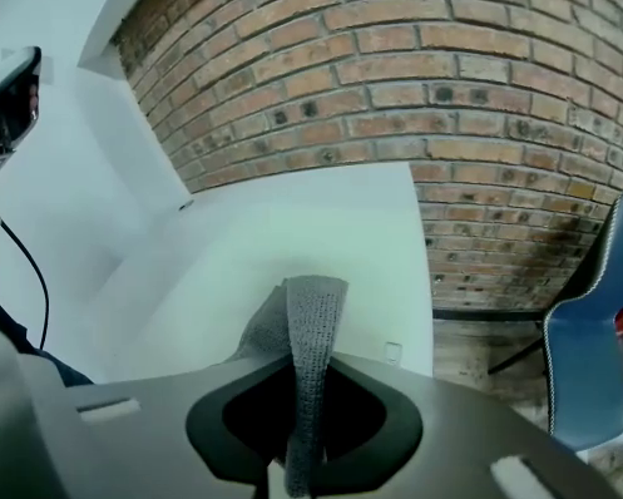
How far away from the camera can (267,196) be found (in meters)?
0.456

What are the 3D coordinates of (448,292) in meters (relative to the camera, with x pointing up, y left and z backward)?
(-0.176, -0.574, -0.677)

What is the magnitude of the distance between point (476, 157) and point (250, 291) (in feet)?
1.799

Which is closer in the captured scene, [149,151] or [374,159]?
[374,159]

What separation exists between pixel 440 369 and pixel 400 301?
83.5 centimetres

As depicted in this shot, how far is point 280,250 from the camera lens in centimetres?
29.9

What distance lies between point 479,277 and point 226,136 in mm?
987

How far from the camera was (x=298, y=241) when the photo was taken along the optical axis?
0.993 feet

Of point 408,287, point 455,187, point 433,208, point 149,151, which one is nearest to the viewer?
point 408,287

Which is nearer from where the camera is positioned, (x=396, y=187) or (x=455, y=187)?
(x=396, y=187)

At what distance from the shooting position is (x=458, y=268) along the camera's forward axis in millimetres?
575

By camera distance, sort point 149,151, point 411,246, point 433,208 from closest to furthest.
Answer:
1. point 411,246
2. point 433,208
3. point 149,151

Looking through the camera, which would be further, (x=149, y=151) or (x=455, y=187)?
(x=149, y=151)

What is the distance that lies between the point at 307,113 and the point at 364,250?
0.362 m

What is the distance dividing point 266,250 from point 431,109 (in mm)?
440

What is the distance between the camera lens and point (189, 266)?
13.45 inches

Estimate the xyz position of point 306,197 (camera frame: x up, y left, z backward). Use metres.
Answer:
(0.111, 0.011, -0.397)

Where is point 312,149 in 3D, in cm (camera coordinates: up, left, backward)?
(25.8, -0.3, -45.9)

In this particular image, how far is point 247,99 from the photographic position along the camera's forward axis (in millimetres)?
400

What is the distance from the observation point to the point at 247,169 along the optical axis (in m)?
0.558

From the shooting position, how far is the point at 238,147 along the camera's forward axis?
1.661 feet

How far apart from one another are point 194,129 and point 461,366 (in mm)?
1396

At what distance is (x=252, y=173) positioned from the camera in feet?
1.845
